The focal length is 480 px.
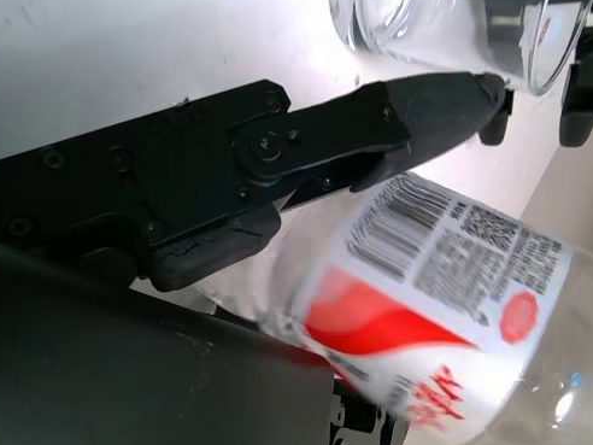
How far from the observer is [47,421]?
5.1 centimetres

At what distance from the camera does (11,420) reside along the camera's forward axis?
4.9cm

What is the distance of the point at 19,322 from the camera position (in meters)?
0.051

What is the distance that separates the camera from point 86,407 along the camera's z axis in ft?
0.180

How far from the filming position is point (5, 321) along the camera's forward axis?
5.0 cm

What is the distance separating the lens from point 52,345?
0.053 metres

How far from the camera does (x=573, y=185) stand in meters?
0.755

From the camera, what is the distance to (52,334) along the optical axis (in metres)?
0.053

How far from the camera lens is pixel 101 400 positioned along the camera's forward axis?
0.056 metres
